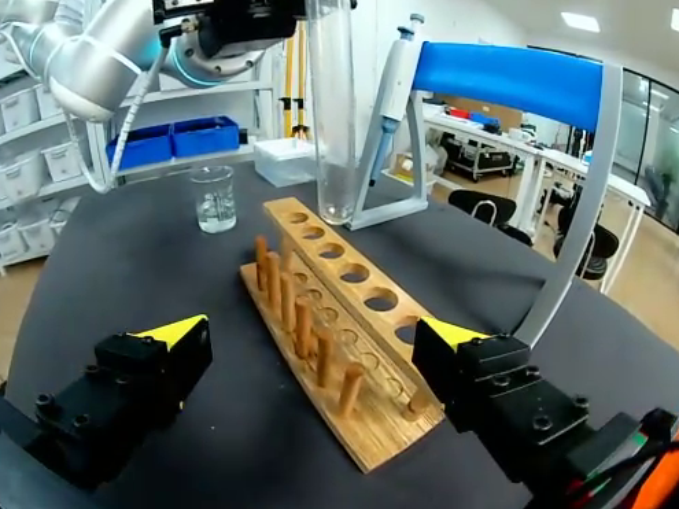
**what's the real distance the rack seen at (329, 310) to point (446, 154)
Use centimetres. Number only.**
315.5

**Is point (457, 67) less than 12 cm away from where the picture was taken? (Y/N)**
N.

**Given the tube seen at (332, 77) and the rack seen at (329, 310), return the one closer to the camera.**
tube

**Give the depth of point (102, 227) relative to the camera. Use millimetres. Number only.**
368

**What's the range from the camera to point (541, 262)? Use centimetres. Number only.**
36.0

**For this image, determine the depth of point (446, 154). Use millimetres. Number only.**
2941

